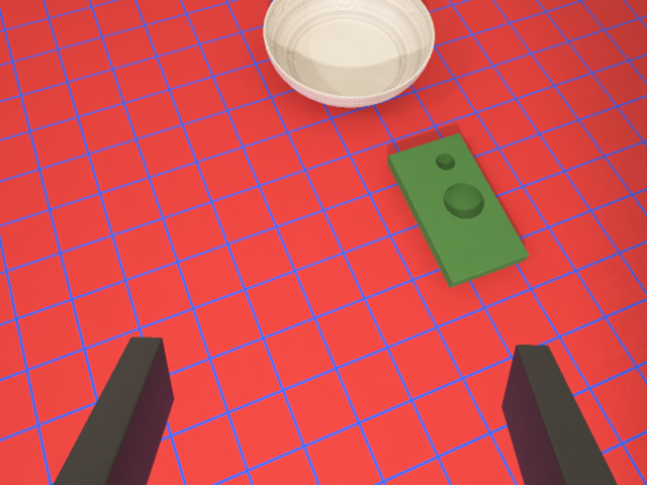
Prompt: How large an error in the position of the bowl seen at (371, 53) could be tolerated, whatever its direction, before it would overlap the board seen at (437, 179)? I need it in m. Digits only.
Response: 0.033

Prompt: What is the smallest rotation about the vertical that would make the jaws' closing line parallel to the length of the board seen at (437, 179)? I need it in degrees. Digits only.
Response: 68

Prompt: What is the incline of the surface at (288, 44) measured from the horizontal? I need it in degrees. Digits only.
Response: 40

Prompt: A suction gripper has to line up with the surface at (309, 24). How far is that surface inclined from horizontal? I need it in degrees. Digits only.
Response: 36

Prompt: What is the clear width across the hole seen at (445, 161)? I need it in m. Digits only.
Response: 0.012

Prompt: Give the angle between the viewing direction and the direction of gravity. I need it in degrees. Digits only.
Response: 25

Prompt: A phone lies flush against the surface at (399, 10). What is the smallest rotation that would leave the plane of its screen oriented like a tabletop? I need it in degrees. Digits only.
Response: 56

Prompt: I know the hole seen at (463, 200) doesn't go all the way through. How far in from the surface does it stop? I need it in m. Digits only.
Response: 0.006

